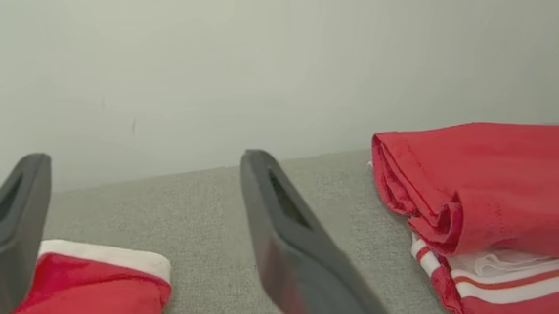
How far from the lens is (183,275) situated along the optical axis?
1.043ft

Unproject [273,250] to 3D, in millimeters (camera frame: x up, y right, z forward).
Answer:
(-17, -1, 90)

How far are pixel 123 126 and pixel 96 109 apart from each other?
4.3 cm

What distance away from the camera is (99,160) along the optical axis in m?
0.623

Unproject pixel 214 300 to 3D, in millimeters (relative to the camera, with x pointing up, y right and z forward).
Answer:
(-88, -40, 295)

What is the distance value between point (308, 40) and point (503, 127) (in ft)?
0.830

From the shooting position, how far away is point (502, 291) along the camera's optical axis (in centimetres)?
28.2

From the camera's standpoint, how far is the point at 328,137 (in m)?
0.638

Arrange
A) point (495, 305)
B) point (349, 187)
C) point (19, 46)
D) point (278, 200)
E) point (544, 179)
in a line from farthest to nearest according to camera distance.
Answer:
point (19, 46), point (349, 187), point (544, 179), point (495, 305), point (278, 200)

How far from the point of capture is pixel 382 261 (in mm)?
321

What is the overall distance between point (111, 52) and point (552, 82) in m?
0.521

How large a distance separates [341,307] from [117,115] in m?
0.574

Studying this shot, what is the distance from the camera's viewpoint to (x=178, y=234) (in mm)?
364

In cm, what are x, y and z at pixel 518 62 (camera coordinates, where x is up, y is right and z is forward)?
(10.9, 26.7, 62.3)

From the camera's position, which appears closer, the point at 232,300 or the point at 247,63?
the point at 232,300

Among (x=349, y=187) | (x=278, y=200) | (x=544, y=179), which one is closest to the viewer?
(x=278, y=200)

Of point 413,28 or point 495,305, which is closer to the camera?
point 495,305

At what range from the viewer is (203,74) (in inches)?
23.28

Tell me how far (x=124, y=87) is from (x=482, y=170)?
409mm

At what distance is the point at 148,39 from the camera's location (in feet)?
1.857

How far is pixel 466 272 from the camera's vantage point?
287mm

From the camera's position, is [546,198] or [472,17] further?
[472,17]

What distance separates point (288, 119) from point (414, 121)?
15.1 centimetres
